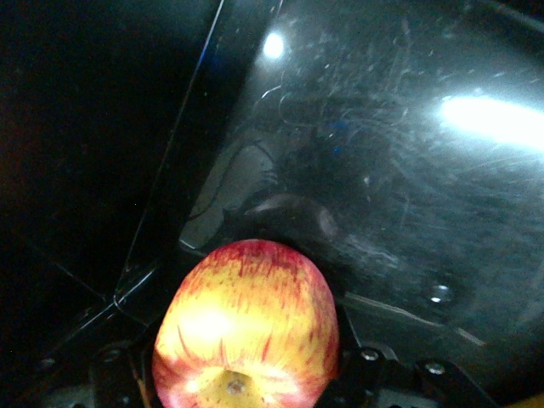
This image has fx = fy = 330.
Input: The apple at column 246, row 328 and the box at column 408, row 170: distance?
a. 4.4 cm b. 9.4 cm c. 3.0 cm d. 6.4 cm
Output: b.
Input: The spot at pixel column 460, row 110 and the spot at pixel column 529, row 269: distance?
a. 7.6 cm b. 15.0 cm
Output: a.
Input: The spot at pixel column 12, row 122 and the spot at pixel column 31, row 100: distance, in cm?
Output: 0.8 cm
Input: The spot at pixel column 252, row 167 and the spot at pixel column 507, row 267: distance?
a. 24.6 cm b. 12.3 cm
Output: b.
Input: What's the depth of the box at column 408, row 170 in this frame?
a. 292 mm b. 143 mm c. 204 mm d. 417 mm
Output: b.
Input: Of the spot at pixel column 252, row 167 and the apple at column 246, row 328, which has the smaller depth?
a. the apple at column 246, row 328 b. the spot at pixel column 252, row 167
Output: a.
